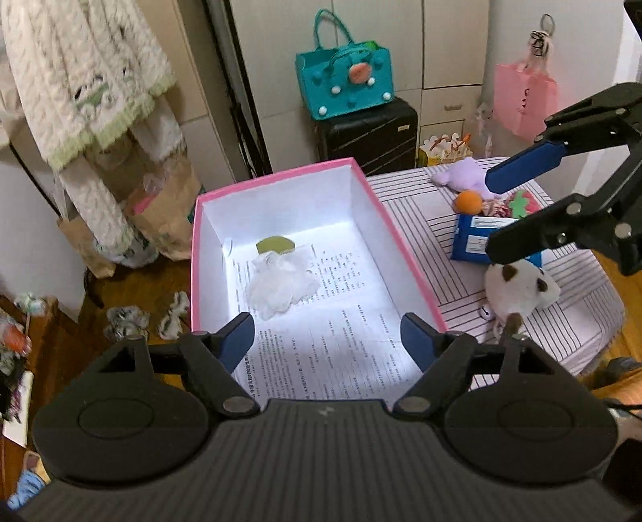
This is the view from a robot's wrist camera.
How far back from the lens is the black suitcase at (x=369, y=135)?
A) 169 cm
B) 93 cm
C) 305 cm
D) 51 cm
B

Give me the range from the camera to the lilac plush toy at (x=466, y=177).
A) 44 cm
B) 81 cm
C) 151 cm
A

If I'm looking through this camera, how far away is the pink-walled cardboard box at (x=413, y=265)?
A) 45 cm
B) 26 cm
B

